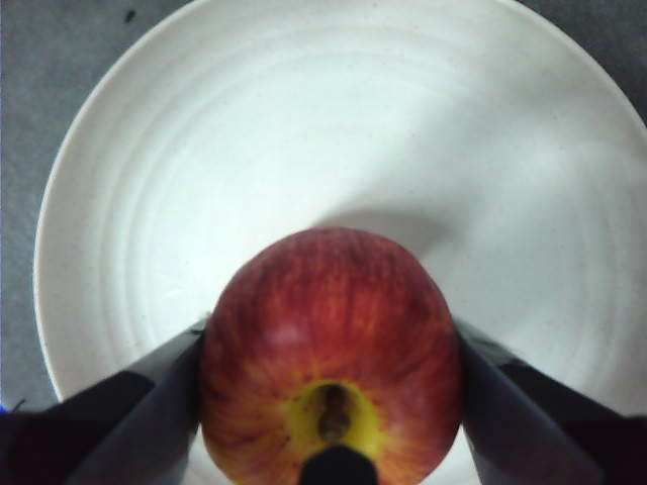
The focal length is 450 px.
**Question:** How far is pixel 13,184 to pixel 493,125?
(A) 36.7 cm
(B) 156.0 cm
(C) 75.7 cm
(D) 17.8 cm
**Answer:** (D)

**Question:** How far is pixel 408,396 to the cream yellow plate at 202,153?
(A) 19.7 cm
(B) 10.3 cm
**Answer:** (B)

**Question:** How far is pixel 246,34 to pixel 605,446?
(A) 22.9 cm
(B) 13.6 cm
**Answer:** (B)

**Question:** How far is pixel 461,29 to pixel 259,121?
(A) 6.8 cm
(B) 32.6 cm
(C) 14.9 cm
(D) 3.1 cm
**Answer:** (A)

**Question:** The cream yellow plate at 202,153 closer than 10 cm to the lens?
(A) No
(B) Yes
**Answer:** (A)

